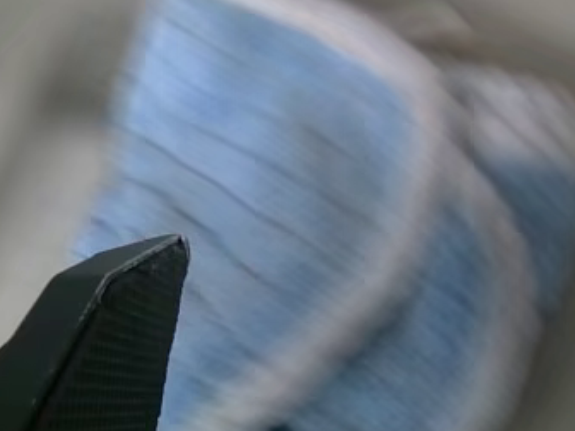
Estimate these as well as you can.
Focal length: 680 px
distant one of the spot at pixel [82, 286], the spot at pixel [468, 332] - The spot at pixel [468, 332]
distant one of the spot at pixel [416, 423], the spot at pixel [187, 134] - The spot at pixel [187, 134]
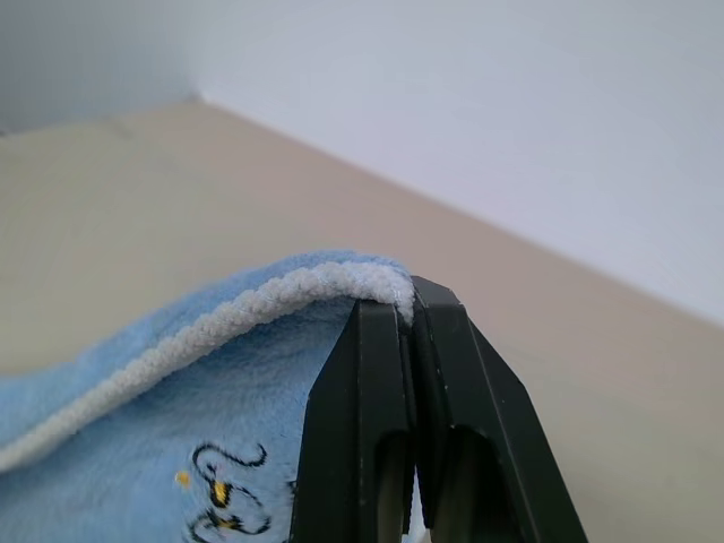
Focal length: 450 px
distant one of the spot at pixel [289, 372], the spot at pixel [429, 380] - The spot at pixel [289, 372]
distant one of the spot at pixel [319, 315], the spot at pixel [498, 376] - The spot at pixel [319, 315]
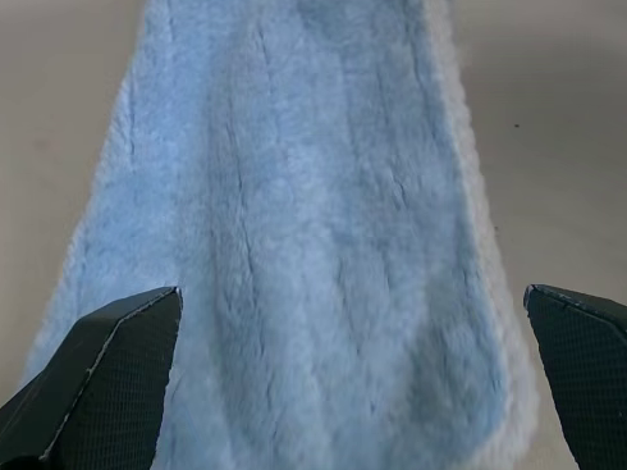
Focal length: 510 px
distant one of the spot at pixel [434, 229], the spot at pixel [493, 436] - The spot at pixel [434, 229]
distant one of the spot at pixel [264, 400], the spot at pixel [621, 331] - The spot at pixel [264, 400]
